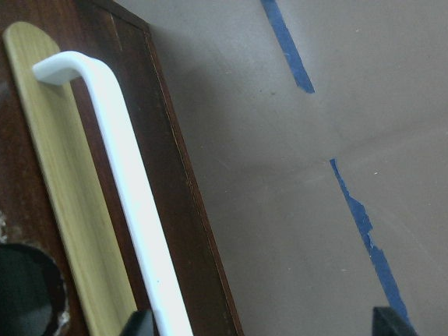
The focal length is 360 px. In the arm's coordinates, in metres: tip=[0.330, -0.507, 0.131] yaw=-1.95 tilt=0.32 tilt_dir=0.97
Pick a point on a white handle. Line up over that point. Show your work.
White handle: at (64, 66)
Spot straight below the gripper: (301, 252)
Gap right in the image: about -0.072 m
Gap up in the image: about 0.109 m
Image right, in the arm's axes = (cos(yaw), sin(yaw)) = (cos(-1.95), sin(-1.95)) = (-0.370, -0.929)
Image up, in the arm's axes = (-sin(yaw), cos(yaw)) = (0.929, -0.370)
Move = gap right * image right + gap up * image up = -0.072 * (-0.370, -0.929) + 0.109 * (0.929, -0.370) = (0.128, 0.027) m
Goal = tip + move = (0.330, -0.507) + (0.128, 0.027) = (0.458, -0.480) m
Distance to move = sqrt(0.128^2 + 0.027^2) = 0.131 m
Already lined up (within 0.02 m)? 0.131 >= 0.02, so no
